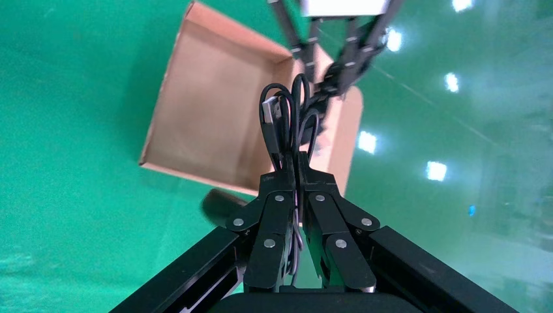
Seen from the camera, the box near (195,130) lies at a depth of 44.1 centimetres.
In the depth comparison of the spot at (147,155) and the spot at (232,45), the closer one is the spot at (147,155).
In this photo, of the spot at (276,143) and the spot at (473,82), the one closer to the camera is the spot at (276,143).
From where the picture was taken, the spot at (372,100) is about 64.4 centimetres away.
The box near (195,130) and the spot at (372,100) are 40.8 centimetres apart.
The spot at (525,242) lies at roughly 109.9 centimetres from the camera.
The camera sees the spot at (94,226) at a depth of 37.6 centimetres.
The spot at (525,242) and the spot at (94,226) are 142.9 centimetres apart.
